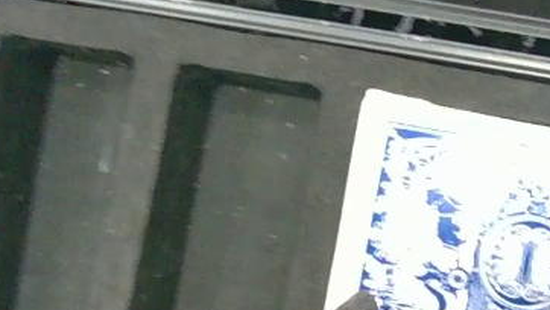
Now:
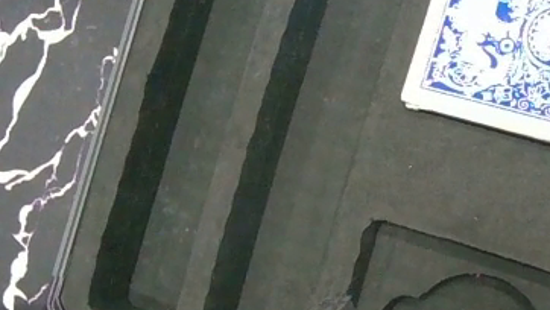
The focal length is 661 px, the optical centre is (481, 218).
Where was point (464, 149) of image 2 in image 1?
out of view
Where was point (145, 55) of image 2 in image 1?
out of view
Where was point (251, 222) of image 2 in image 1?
out of view
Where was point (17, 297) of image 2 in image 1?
out of view
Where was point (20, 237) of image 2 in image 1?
out of view
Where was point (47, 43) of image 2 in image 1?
out of view
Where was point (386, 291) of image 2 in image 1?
out of view
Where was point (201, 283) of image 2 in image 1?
out of view
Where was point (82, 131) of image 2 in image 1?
out of view
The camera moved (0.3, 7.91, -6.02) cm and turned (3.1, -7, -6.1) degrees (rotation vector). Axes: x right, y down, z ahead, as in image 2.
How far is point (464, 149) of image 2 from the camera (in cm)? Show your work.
Same point in image 1: out of view, so can't triangulate
Depth by eye ≈ 22.2 cm
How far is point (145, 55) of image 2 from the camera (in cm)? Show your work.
Same point in image 1: out of view, so can't triangulate
Depth by eye ≈ 25.3 cm
